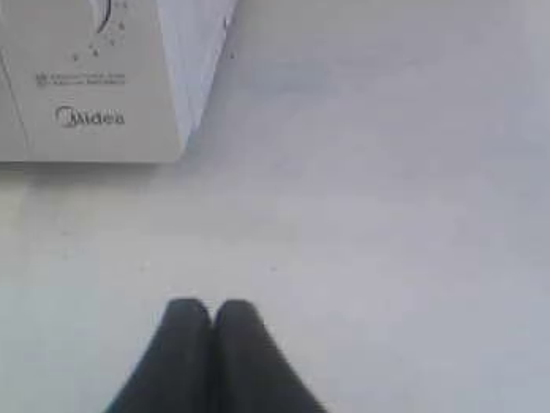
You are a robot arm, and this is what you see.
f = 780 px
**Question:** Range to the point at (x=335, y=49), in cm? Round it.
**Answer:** 46 cm

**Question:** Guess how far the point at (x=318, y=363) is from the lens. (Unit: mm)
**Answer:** 289 mm

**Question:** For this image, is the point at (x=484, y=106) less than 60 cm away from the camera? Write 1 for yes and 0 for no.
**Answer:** 1

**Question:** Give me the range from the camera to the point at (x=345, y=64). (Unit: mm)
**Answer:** 447 mm

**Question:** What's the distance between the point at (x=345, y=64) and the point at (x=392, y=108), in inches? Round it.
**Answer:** 2 in

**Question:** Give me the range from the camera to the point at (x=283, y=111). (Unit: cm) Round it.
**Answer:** 41 cm

